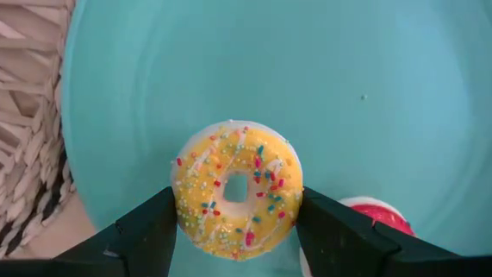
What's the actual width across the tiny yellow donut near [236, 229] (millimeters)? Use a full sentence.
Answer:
The width of the tiny yellow donut near [236, 229] is 43 mm.
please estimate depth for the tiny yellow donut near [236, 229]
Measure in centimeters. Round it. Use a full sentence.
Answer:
The tiny yellow donut near [236, 229] lies at roughly 9 cm from the camera.
